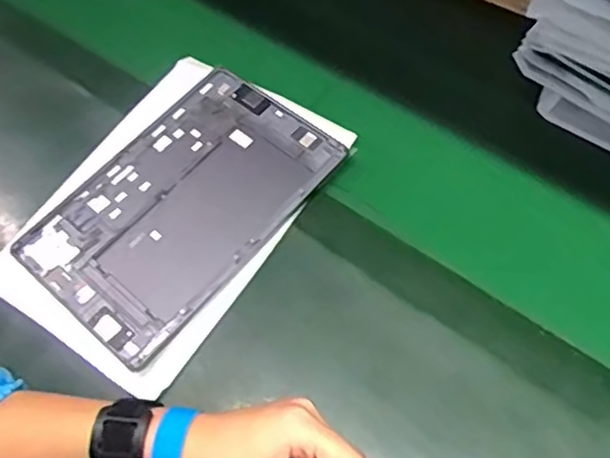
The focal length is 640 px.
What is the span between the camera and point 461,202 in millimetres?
701

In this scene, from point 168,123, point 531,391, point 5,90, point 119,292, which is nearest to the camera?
point 531,391

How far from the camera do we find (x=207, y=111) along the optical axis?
0.598 metres

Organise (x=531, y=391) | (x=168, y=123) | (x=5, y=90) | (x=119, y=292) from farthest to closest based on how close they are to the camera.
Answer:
(x=5, y=90) → (x=168, y=123) → (x=119, y=292) → (x=531, y=391)

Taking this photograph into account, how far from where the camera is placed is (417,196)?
70.9cm

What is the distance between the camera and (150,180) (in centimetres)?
56.7

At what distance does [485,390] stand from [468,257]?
0.272 m

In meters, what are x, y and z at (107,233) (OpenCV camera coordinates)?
(-0.165, 0.004, 0.543)

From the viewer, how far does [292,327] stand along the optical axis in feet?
1.636

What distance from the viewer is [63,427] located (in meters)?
0.417

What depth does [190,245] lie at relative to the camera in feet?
1.745

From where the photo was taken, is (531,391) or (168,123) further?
(168,123)

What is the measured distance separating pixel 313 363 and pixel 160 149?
0.788 ft

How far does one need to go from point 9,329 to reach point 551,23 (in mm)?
497

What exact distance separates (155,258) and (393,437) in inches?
9.31

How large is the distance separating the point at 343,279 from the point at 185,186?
0.166m

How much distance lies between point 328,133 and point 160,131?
15.4 centimetres

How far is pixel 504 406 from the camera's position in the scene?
45.3 cm

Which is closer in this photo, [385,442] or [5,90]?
[385,442]

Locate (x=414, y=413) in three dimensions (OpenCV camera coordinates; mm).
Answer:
(81, 136, 469)

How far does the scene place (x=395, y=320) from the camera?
49.4 centimetres

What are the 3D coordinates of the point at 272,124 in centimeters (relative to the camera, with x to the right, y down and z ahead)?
(-3.0, -9.5, 58.2)

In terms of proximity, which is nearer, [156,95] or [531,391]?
[531,391]
